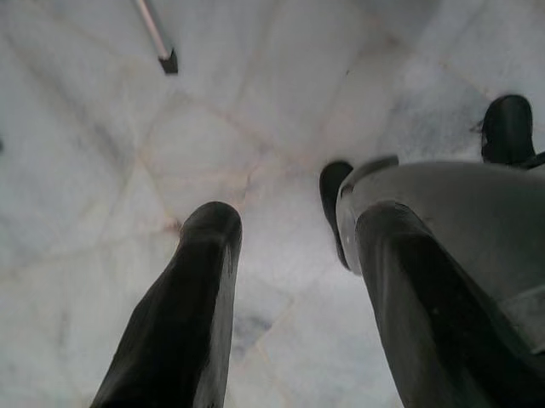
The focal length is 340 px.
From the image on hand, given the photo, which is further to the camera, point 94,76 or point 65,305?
point 65,305

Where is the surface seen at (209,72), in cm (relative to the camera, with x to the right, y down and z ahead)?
(-10.0, -21.5, 54.2)

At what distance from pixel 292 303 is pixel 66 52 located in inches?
22.42

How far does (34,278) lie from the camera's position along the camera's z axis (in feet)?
2.14

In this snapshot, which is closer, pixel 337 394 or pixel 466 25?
pixel 466 25

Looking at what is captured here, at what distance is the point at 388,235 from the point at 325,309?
0.58 metres

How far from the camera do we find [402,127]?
55.4 centimetres

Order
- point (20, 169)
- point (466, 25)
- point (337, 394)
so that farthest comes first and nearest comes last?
point (337, 394), point (20, 169), point (466, 25)

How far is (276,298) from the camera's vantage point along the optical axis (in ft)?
2.07

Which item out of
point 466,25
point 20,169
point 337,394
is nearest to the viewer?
point 466,25

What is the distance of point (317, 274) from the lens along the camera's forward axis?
0.61 metres

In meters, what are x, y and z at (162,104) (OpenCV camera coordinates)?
(-0.180, -0.170, 0.558)

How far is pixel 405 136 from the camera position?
1.827ft

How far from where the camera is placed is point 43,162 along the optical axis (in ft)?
1.95

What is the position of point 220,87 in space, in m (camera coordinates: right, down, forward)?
(-0.083, -0.194, 0.547)

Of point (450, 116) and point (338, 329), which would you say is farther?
point (338, 329)

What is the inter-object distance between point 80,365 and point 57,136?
1.521 ft

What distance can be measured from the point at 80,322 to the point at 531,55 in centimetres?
91.5

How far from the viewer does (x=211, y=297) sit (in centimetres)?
6.2

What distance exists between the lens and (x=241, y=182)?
23.05 inches

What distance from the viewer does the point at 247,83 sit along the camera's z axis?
0.55 meters

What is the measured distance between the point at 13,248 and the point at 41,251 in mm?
55

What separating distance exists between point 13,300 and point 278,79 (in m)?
0.66
